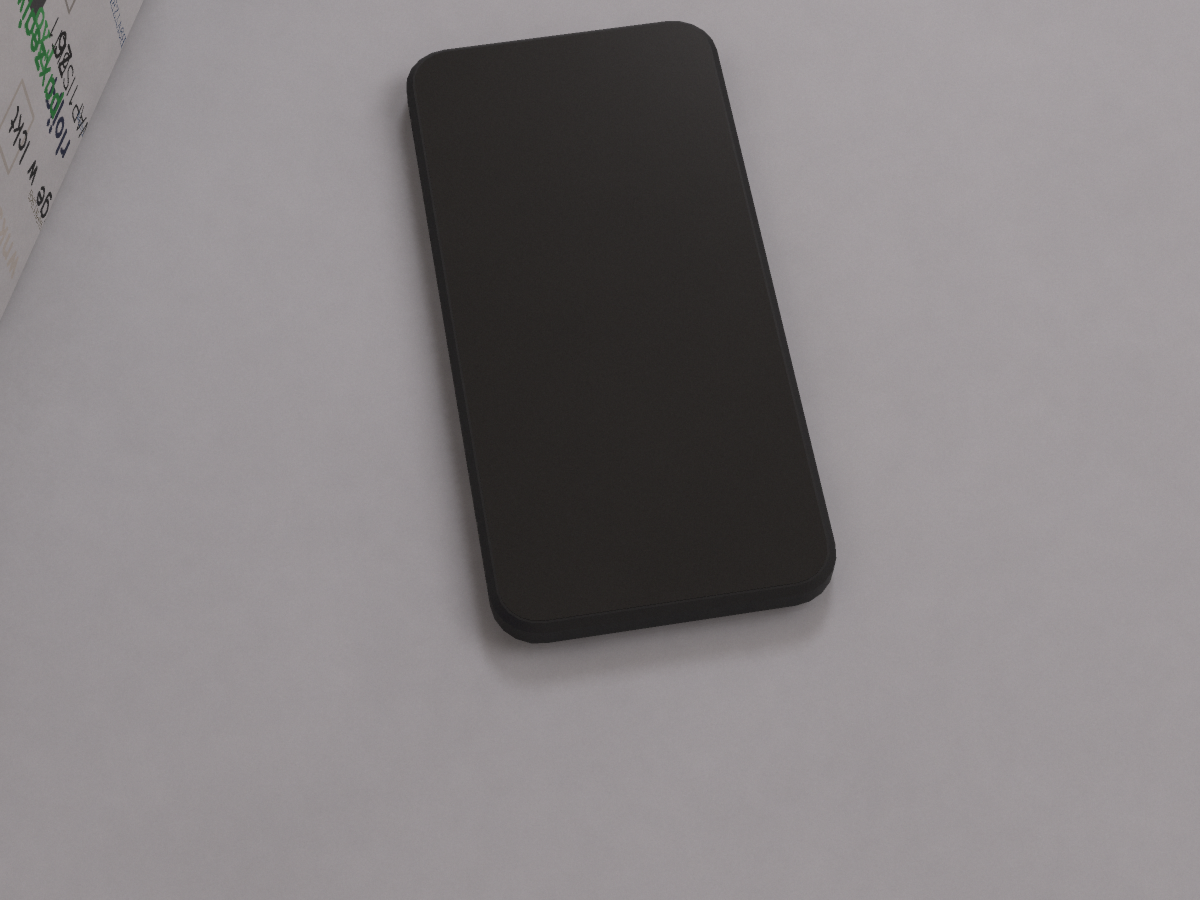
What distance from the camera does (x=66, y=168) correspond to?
1.865 feet

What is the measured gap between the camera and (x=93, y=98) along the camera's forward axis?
0.575m

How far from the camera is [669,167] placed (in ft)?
1.845

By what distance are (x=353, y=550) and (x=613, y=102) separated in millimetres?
122

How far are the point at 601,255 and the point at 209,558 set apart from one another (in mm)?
108

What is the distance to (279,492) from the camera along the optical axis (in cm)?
53.1

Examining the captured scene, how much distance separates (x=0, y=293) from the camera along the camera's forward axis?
546 millimetres

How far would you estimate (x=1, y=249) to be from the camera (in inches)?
21.29

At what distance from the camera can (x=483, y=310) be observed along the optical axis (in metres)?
0.544

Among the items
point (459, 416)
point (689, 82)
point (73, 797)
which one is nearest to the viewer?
point (73, 797)

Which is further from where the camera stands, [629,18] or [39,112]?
[629,18]

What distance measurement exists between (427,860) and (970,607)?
123 mm

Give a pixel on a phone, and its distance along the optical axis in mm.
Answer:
[614, 335], 541 mm

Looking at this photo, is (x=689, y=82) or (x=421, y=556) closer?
(x=421, y=556)

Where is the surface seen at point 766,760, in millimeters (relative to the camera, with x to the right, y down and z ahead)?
(33, 62, 503)

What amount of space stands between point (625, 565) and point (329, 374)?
8.1cm

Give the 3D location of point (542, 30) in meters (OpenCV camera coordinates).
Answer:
(-0.013, -0.098, 0.591)

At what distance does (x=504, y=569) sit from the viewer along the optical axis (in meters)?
0.514
